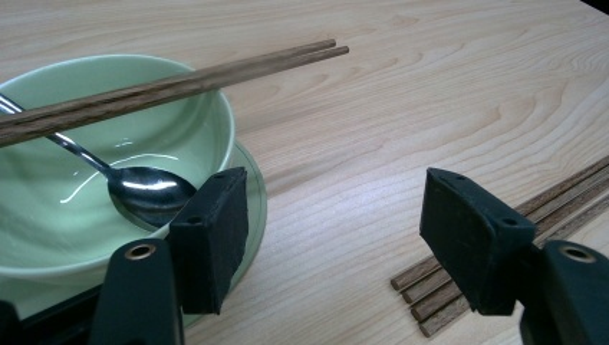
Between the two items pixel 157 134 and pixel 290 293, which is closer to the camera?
pixel 290 293

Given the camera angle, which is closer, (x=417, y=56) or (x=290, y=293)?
(x=290, y=293)

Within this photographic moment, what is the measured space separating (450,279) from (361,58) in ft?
0.738

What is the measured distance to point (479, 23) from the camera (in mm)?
389

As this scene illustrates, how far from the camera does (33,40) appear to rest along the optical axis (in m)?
0.278

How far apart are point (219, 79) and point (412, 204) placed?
0.149 meters

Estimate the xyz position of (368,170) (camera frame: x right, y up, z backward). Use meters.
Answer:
(0.048, 0.001, -0.229)

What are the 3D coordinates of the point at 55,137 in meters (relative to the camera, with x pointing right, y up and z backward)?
(-0.123, 0.017, -0.153)

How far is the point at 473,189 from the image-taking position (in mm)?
84

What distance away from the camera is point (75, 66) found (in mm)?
163

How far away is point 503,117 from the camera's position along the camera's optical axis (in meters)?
0.281

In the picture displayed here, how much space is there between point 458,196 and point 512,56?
35.9cm

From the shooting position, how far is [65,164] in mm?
176

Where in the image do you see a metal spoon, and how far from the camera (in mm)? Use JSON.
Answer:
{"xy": [145, 189], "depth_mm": 161}

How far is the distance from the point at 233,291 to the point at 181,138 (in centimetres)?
9.9

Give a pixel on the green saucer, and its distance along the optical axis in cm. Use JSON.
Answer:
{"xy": [254, 194], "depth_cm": 20.2}

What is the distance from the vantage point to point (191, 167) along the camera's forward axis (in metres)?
0.196

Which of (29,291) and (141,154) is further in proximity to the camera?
(141,154)

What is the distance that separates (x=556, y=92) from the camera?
31.3cm
